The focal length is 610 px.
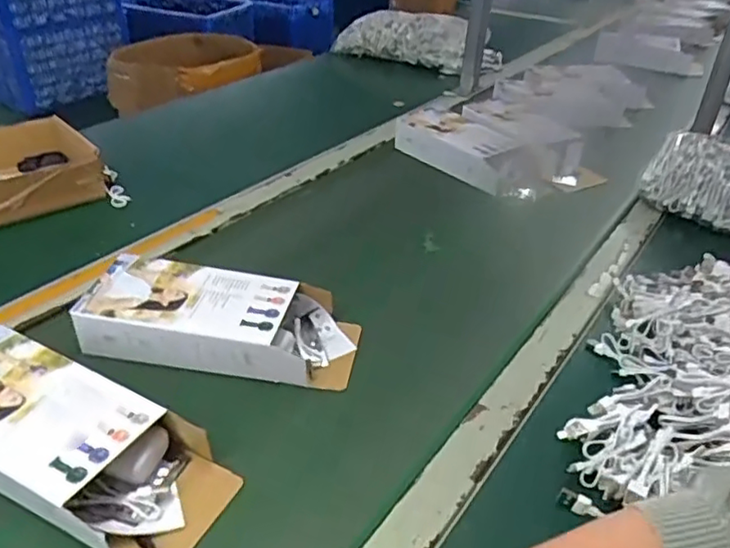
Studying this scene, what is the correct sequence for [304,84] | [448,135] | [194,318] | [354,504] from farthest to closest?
[304,84] > [448,135] > [354,504] > [194,318]

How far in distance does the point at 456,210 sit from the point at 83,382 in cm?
60.8

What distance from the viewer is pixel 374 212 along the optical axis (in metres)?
0.99

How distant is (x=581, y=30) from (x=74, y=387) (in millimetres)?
1730

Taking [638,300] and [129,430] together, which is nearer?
[129,430]

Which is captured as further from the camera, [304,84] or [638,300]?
[304,84]

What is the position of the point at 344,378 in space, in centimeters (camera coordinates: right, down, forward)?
(-1.9, 9.8, 57.5)

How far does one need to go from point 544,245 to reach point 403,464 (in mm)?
442

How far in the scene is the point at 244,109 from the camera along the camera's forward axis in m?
1.33

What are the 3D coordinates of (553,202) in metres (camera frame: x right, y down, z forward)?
(0.274, -0.104, 0.880)

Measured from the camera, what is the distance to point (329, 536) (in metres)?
0.60

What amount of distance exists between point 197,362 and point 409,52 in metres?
1.04

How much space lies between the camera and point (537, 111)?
106.6cm

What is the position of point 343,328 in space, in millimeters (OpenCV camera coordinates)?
(-22, 56, 628)

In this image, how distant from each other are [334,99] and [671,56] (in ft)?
2.50

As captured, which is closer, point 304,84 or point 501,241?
point 501,241

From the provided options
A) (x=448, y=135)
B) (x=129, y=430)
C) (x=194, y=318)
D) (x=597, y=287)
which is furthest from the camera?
(x=448, y=135)

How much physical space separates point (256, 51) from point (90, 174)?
1944mm

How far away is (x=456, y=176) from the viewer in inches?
35.83

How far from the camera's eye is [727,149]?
2.599ft

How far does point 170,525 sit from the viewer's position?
0.45 m

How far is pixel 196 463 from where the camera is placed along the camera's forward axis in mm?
484

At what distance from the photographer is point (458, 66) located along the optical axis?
130.9 cm
